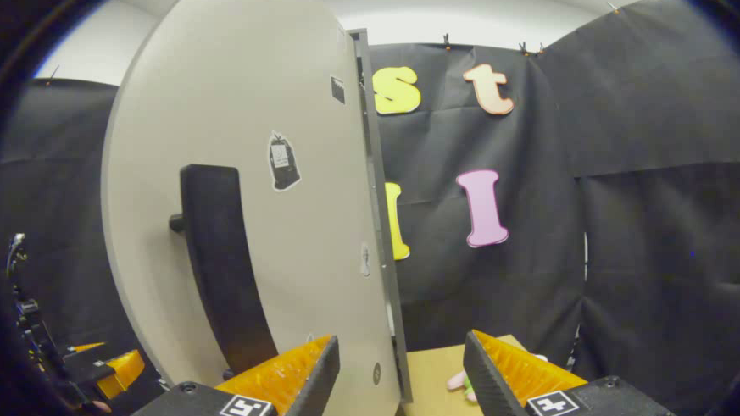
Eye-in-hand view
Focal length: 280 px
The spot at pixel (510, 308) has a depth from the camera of 0.89 m.
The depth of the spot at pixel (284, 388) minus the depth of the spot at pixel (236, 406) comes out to 0.03 m.
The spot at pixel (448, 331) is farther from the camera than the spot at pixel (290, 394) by 0.84 m.
